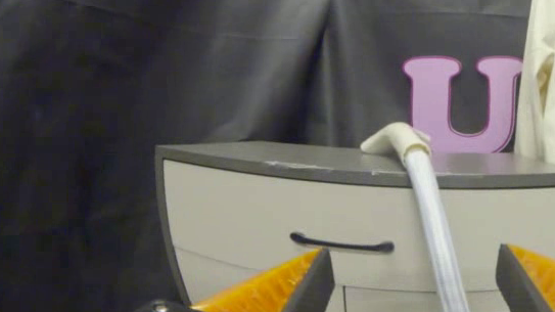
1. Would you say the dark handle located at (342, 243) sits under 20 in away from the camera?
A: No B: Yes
B
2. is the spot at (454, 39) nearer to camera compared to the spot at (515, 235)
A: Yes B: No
B
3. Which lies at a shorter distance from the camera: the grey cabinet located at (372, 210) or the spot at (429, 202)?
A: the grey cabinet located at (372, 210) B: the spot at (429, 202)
B
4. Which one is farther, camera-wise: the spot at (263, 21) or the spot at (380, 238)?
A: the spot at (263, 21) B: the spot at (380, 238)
A
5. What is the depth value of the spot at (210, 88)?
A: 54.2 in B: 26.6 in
B
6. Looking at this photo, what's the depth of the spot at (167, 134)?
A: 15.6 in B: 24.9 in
B
